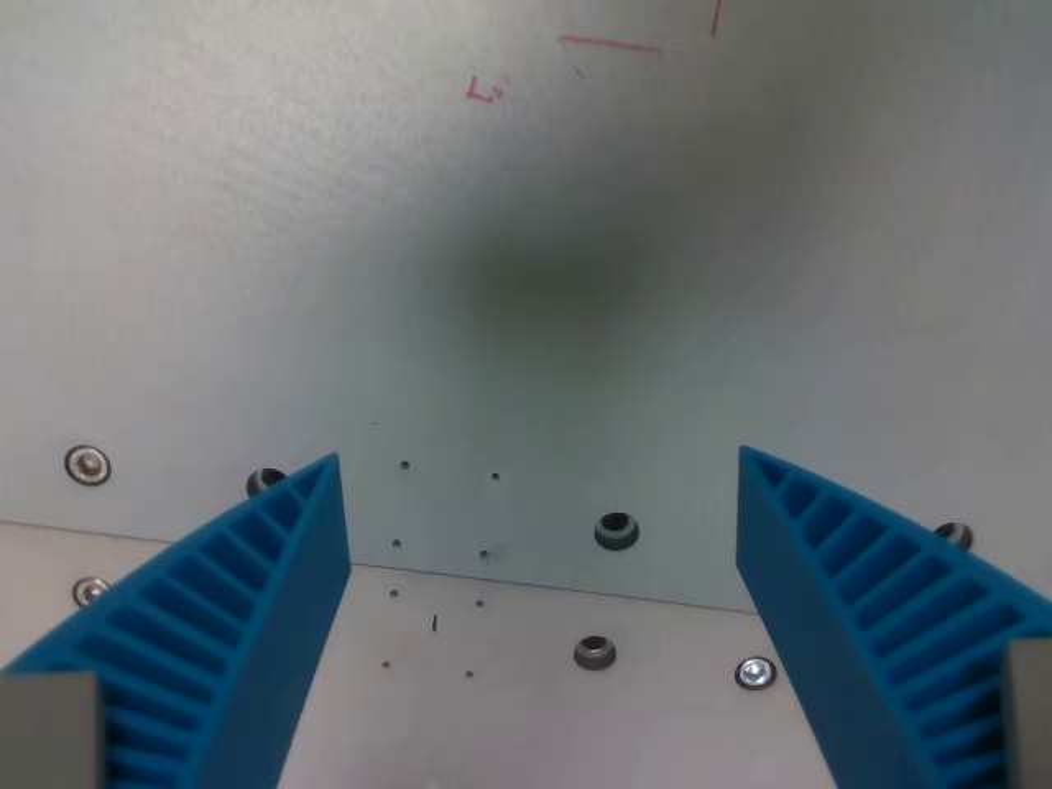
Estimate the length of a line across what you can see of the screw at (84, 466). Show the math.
True size ≈ 1.8 cm
Opposite edges: (64, 466), (110, 466)
Size in pixels = 110 - 64 = 46 px
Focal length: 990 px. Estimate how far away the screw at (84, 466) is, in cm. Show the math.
Distance from the camera = focal length * true size / size in pixels = 990 * 1.8 / 46 = 38.7 cm
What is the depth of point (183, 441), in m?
0.396
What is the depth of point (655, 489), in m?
0.402
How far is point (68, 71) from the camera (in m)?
0.338
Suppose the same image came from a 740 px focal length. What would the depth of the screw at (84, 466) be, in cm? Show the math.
Distance from the camera = focal length * true size / size in pixels = 740 * 1.8 / 46 = 29.0 cm
